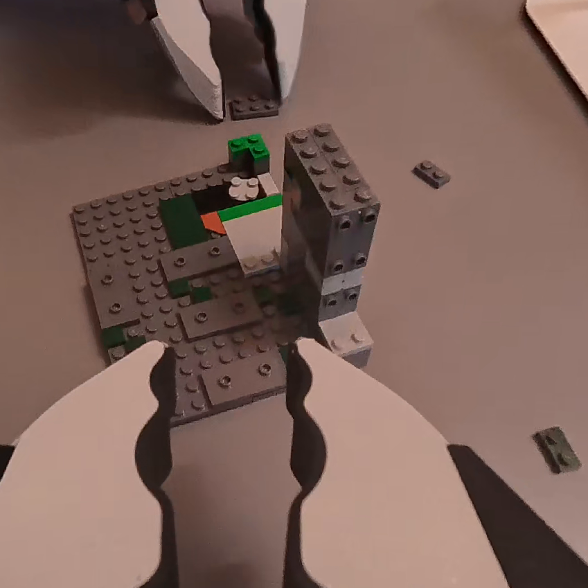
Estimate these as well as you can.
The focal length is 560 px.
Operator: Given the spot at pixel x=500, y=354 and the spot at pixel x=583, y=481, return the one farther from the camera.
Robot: The spot at pixel x=500, y=354.
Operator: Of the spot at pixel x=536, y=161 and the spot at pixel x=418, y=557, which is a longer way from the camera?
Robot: The spot at pixel x=536, y=161.
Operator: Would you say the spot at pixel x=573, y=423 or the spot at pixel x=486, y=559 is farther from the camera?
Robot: The spot at pixel x=573, y=423.
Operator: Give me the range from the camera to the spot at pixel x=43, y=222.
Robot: 26.9 centimetres.
